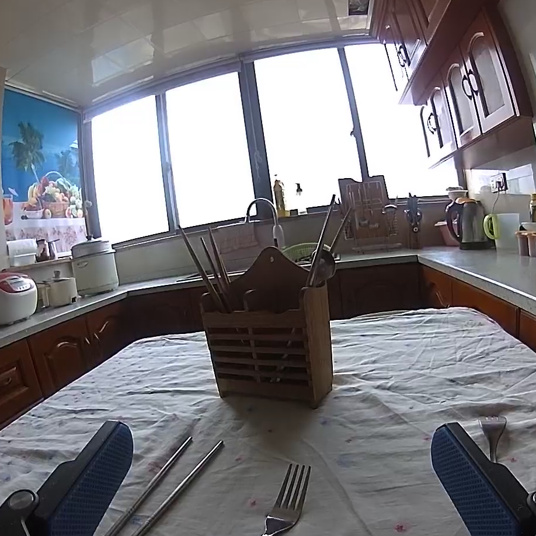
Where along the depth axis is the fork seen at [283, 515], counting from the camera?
About 0.239 m from the camera.
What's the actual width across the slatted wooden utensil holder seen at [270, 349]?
Just about 0.156 m.
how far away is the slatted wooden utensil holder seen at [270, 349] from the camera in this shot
Estimated at 0.413 m.
